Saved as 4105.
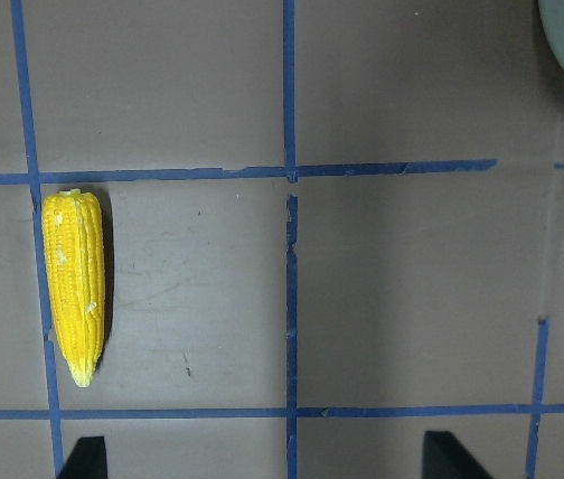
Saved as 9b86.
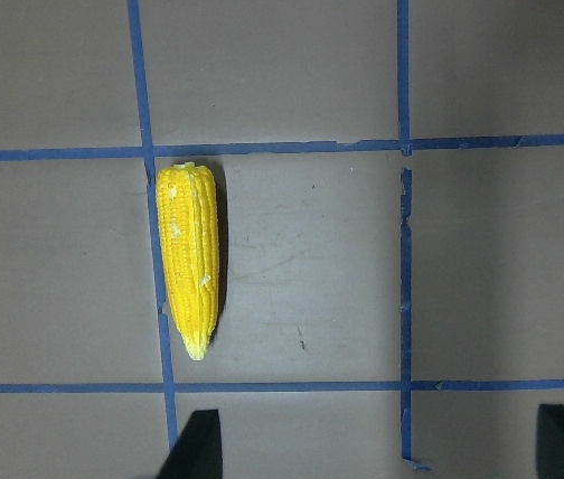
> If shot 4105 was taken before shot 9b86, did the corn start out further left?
yes
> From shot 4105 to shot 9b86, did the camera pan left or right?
left
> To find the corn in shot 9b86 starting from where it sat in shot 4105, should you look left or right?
right
